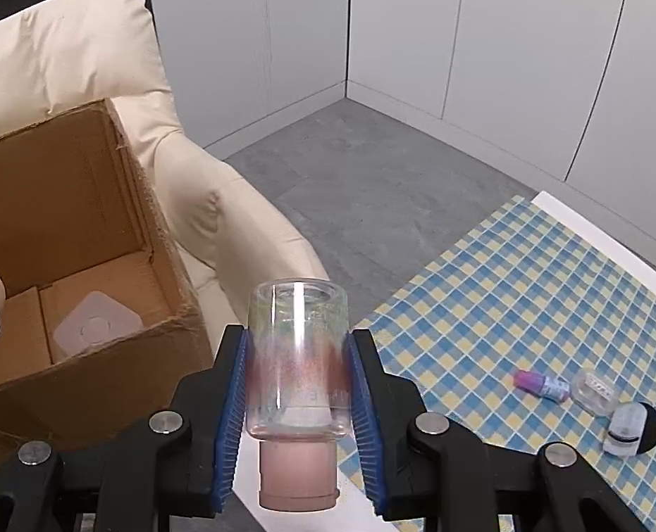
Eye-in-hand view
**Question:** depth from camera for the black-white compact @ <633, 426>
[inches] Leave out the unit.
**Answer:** 12.5

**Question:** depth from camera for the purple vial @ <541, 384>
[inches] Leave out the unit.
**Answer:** 14.2

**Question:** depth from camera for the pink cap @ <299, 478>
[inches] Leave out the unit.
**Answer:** 4.0

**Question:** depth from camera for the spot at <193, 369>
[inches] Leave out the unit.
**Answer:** 10.2

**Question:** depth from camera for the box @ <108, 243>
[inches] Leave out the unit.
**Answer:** 18.9

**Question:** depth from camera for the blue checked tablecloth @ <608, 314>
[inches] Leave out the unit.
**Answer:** 16.9

